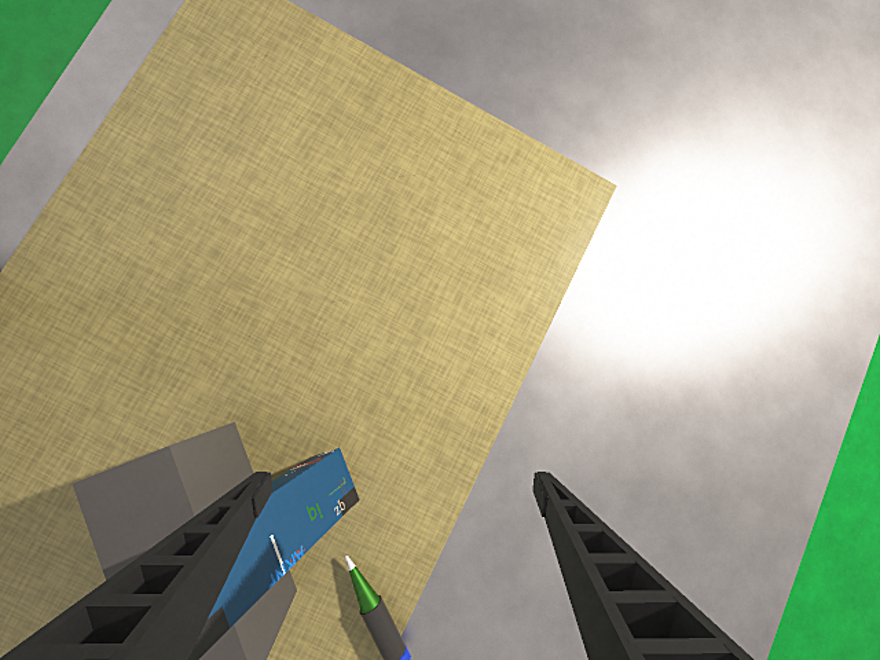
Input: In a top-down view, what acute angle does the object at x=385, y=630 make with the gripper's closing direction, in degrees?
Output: 62
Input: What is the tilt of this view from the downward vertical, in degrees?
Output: 8
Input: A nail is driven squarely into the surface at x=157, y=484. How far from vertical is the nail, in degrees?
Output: 0
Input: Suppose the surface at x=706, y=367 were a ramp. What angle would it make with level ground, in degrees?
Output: 0
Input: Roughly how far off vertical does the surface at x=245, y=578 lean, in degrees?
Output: 25
